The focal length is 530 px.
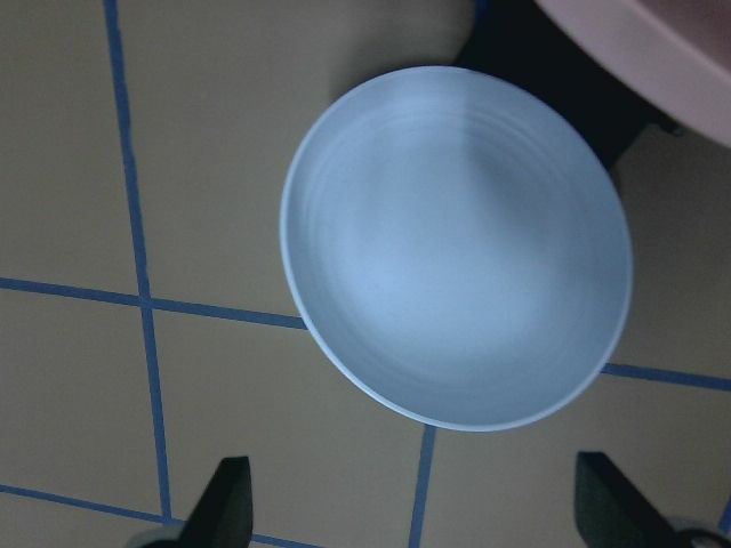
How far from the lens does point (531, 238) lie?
1.113 ft

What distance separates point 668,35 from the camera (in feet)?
0.50

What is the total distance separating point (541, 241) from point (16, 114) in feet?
1.25

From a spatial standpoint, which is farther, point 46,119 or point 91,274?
point 91,274

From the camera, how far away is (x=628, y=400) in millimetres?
393

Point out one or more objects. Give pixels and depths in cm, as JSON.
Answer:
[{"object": "blue plate", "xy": [456, 246], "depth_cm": 35.0}]

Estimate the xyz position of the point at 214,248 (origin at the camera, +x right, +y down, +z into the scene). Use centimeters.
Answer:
(-11.6, -2.1, 39.8)

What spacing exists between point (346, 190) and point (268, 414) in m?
0.22

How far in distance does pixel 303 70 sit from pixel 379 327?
0.17 m

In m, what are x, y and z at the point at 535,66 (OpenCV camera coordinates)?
(0.098, -0.123, 0.310)

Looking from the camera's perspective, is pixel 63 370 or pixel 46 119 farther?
pixel 63 370

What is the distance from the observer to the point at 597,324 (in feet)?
1.04

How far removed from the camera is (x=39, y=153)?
0.39 metres

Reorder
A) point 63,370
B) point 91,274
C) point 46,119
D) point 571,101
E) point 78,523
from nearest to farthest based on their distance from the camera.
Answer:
1. point 571,101
2. point 46,119
3. point 91,274
4. point 63,370
5. point 78,523

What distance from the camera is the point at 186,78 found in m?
0.35

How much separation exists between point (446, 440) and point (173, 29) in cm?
36.1

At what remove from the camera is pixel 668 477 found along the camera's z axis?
413mm

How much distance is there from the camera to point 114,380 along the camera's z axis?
45.9 centimetres
